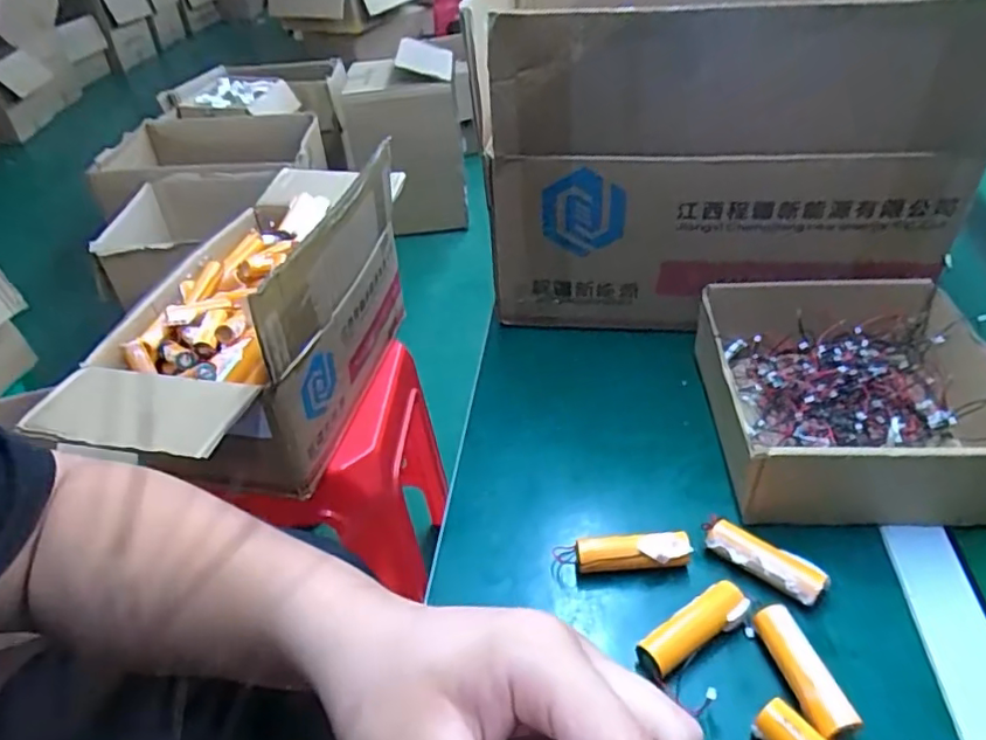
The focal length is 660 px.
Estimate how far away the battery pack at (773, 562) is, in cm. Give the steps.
Edge pixels: (704, 525), (823, 593)
True size ≈ 8.6 cm
Size in pixels = √((823 - 704)² + (593 - 525)²) = 137 px
Distance from the camera = focal length · true size / size in pixels = 660 · 8.6 / 137 = 41.4 cm
